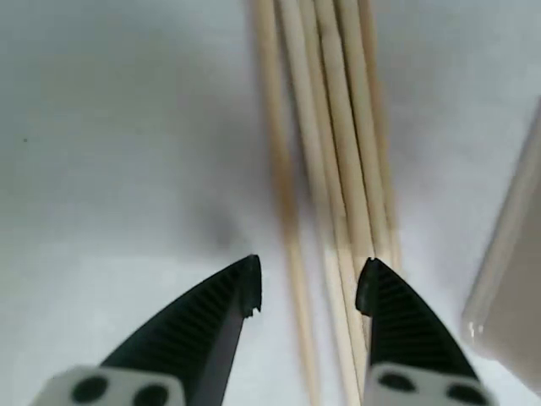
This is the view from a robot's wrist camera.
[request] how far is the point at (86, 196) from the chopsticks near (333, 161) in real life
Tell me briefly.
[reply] Just about 3.4 inches.
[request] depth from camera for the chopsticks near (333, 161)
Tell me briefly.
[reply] Maybe 5.6 inches.
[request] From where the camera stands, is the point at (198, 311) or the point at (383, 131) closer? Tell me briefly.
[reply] The point at (198, 311), I think.
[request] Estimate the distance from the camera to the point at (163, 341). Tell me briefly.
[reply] It's roughly 3.5 inches from the lens.
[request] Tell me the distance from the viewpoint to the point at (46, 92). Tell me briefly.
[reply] 4.6 inches.
